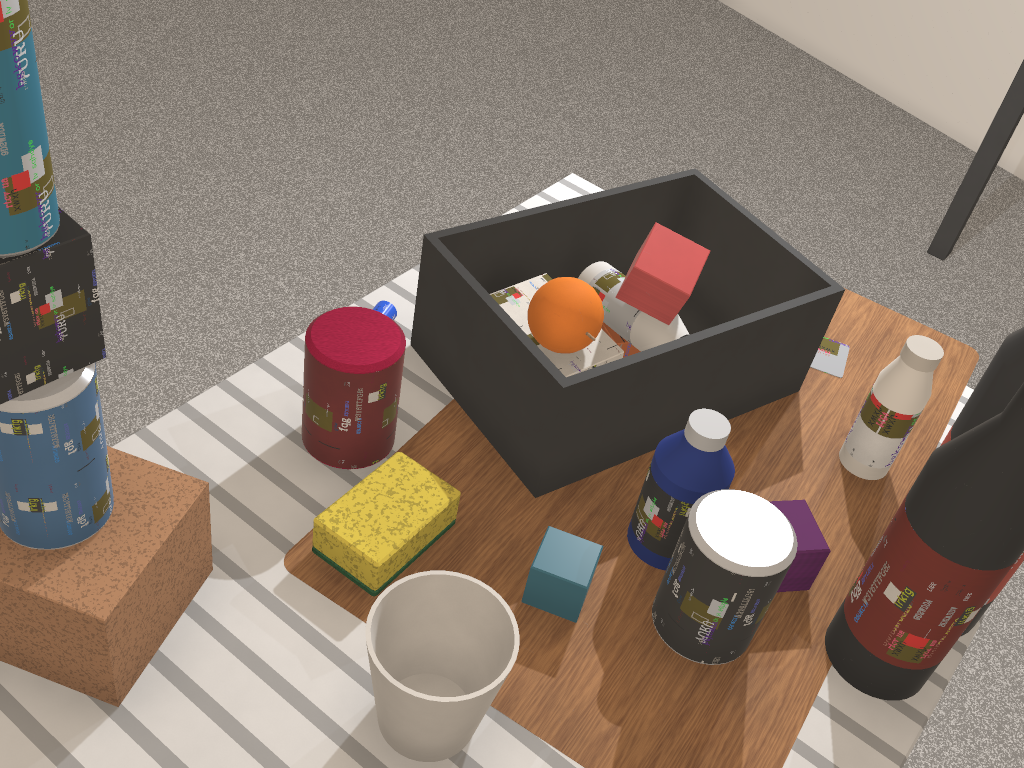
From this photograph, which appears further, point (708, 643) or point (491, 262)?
point (491, 262)

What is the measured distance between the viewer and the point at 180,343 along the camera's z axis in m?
2.267

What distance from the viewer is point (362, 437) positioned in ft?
2.717

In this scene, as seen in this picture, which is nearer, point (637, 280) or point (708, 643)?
point (708, 643)

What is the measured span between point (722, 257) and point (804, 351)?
0.129 meters

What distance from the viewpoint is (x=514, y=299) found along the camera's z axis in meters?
0.941

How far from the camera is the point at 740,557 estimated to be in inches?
27.70

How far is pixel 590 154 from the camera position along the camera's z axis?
3.095m

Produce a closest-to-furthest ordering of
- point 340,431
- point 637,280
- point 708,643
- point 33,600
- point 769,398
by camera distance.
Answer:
point 33,600 → point 708,643 → point 340,431 → point 637,280 → point 769,398

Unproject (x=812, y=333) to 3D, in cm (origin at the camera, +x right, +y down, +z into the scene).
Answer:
(26.1, -4.4, 94.9)

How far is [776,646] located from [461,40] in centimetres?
301.8

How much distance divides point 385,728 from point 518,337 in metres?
0.297

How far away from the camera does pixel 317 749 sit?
26.79 inches

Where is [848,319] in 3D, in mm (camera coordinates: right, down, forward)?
(341, -65, 1107)

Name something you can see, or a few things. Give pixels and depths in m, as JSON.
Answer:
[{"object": "block", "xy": [663, 274], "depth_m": 0.885}, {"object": "can", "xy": [723, 575], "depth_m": 0.705}]

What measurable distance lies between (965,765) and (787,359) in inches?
47.16

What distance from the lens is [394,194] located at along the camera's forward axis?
2794 millimetres

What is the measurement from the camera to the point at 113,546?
656 millimetres
